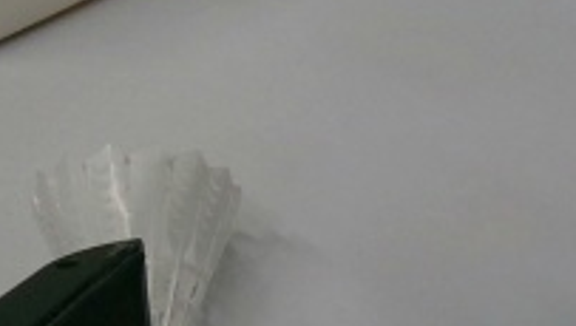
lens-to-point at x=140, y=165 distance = 18.6 centimetres
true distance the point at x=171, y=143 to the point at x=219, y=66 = 5.7 centimetres
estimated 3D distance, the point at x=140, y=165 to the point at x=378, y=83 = 13.3 centimetres
